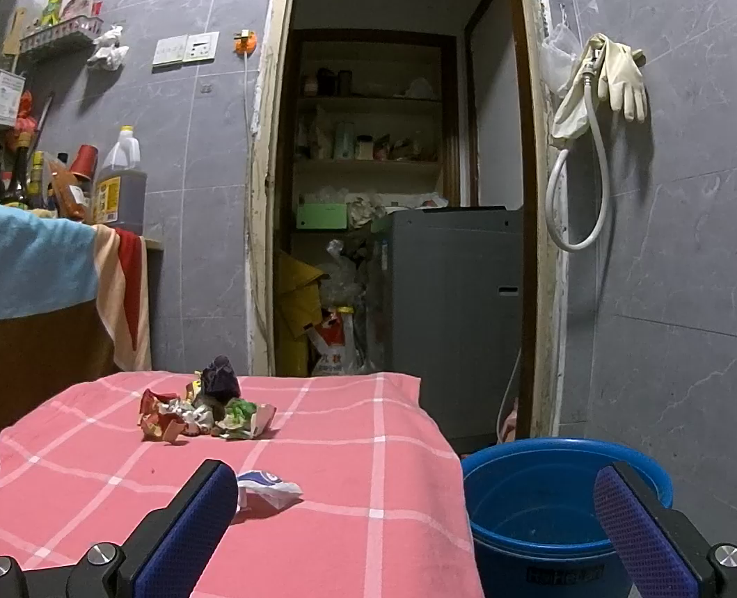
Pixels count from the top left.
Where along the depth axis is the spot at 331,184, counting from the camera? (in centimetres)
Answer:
I'd estimate 220.5 centimetres.
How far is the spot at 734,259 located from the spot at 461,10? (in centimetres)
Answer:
~204.6 centimetres
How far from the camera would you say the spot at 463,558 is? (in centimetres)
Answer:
Somewhere near 25.0 centimetres.
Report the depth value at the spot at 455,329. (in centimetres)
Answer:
That's 135.7 centimetres.
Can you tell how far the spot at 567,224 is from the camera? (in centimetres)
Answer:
98.2 centimetres or so.
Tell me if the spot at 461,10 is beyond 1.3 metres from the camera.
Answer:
yes
